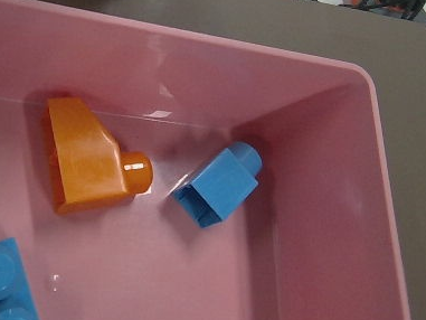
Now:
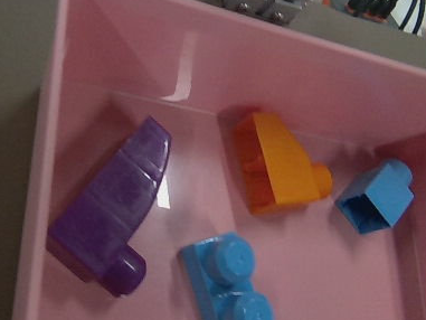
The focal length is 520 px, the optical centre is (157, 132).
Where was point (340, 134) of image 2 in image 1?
[185, 115]
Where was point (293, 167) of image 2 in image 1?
[94, 157]
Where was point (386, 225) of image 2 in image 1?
[221, 218]
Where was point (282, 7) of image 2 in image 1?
out of view
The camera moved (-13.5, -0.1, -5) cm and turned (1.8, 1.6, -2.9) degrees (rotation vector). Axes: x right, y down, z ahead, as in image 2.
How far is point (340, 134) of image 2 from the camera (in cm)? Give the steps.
Same point in image 1: (185, 115)
Lens distortion: small
Corrected for the turn = (185, 115) rotated by (-1.8, -1.6, 2.9) degrees = (171, 132)
Disparity in x = 171 − 340 = -169 px
Pixels from centre = 171 − 157 = 14 px
Depth = (focal length × move right − pixels from centre × move ahead) / disparity = (520 × (-13.5) − 14 × (-5)) / (-169) = (-7020 − (-70)) / (-169) = -6950 / (-169) = 41.1 cm
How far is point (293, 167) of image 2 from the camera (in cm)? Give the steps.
Same point in image 1: (94, 157)
Lens distortion: small
Corrected for the turn = (94, 157) rotated by (-1.8, -1.6, 2.9) degrees = (77, 170)
Disparity in x = 77 − 293 = -216 px
Pixels from centre = 77 − 157 = -80 px
Depth = (focal length × move right − pixels from centre × move ahead) / disparity = (520 × (-13.5) − (-80) × (-5)) / (-216) = (-7020 − 400) / (-216) = -7420 / (-216) = 34.4 cm
